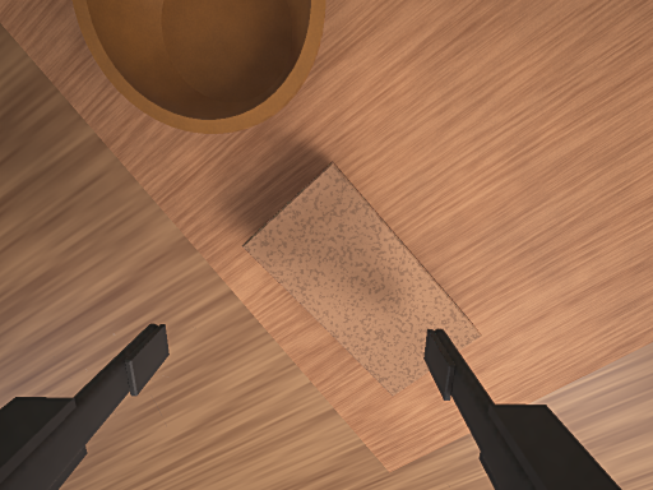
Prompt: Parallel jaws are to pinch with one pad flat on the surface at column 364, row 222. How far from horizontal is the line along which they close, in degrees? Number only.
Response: 90

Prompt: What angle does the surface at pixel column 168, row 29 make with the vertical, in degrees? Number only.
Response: 89

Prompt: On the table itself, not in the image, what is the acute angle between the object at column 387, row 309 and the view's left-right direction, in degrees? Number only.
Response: 48

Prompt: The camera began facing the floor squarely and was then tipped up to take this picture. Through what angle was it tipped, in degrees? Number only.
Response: 16

